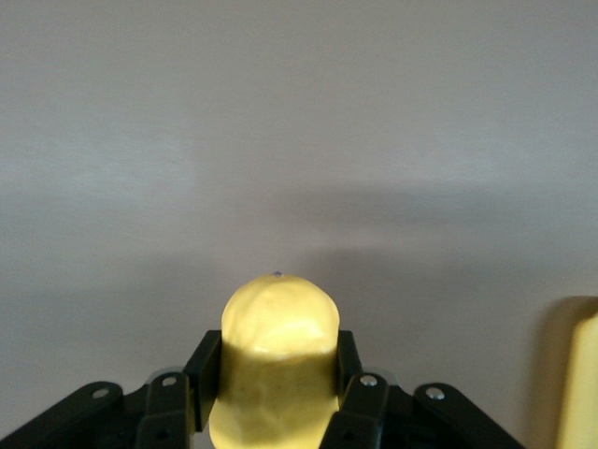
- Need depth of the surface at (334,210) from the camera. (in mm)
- About 274 millimeters
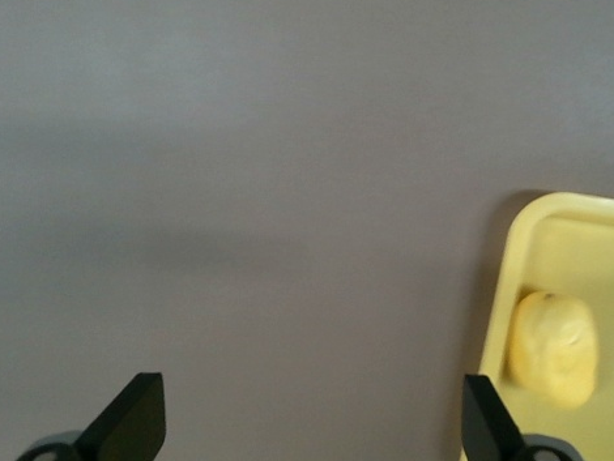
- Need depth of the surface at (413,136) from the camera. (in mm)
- About 385 millimeters
